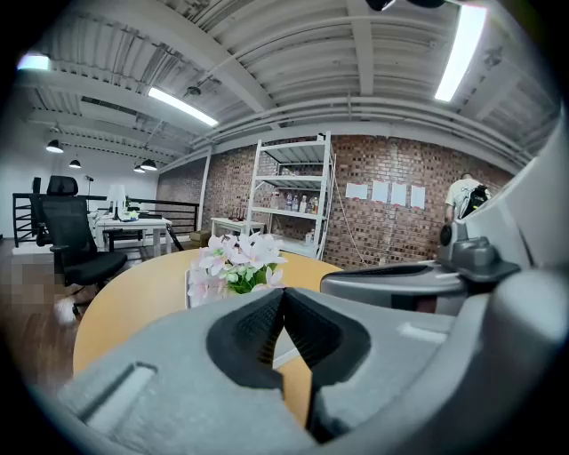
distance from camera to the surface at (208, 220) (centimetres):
315
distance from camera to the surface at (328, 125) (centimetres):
185
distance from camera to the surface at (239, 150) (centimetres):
269
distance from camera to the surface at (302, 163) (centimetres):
202
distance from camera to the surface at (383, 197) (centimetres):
158
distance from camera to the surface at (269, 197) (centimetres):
238
